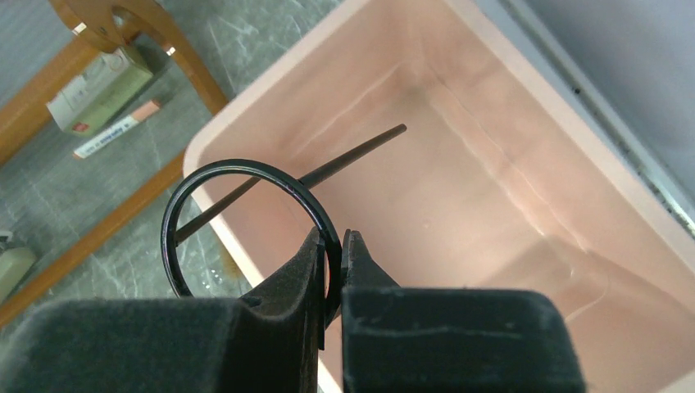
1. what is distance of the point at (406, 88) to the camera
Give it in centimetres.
34.4 centimetres
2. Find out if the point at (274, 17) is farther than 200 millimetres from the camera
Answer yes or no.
Yes
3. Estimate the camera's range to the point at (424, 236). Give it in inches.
13.7 inches
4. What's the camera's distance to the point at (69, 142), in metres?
0.440 metres
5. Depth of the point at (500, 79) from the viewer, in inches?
8.5 inches
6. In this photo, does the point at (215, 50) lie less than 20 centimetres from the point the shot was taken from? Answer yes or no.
No
